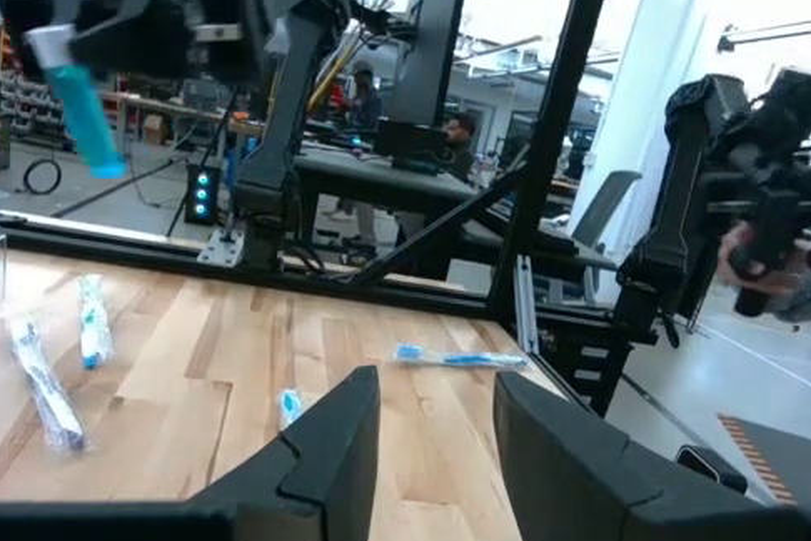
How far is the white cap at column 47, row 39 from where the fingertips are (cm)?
It measures 31.2 cm.
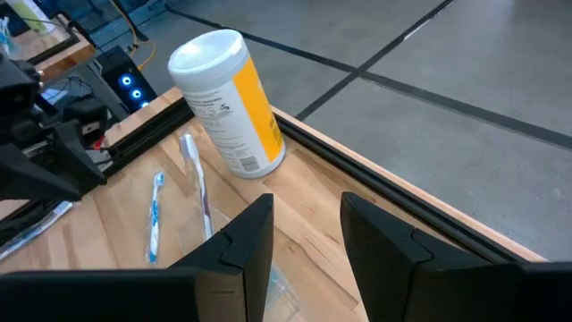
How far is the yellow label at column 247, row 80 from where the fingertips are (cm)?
It measures 30.0 cm.
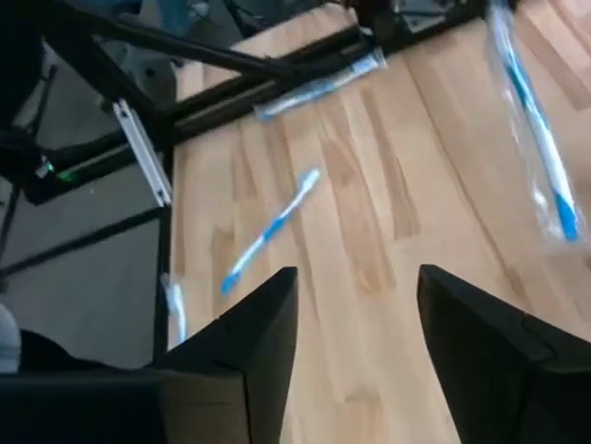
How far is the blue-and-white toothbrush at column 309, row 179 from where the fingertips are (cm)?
It measures 40.0 cm.
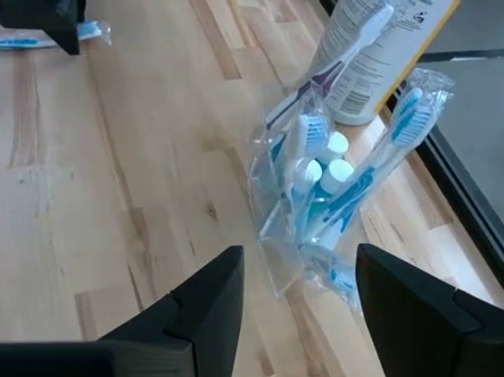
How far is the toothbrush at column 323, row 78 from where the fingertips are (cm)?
It measures 25.3 cm.
